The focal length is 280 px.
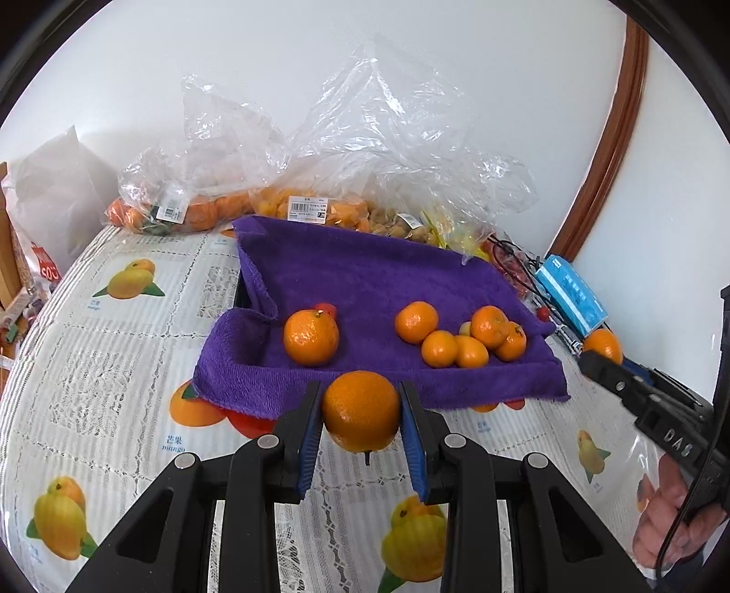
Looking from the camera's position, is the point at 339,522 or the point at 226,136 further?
the point at 226,136

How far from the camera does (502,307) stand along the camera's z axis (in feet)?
1.112

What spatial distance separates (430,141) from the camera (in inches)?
9.56

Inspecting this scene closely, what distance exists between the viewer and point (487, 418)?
227 millimetres

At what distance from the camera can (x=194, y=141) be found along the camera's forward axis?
213 millimetres

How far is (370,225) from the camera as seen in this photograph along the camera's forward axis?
1.283 ft

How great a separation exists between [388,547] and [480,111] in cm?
61.1

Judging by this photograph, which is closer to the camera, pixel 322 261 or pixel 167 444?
pixel 167 444

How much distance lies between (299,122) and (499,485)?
0.490 metres

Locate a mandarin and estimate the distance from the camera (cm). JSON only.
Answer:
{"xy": [361, 408], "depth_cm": 10.0}

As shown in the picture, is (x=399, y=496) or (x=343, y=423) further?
(x=399, y=496)

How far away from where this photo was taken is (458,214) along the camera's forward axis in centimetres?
33.0

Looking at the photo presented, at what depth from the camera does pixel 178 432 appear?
5.68 inches

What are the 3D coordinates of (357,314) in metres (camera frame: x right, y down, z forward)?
(-0.003, -0.001, 0.271)

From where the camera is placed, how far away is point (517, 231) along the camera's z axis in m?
0.584

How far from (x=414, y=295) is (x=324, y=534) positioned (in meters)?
0.263

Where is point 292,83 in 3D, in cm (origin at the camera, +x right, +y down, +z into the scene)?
(-10.5, -36.3, 31.4)

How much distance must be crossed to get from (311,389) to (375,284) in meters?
0.223
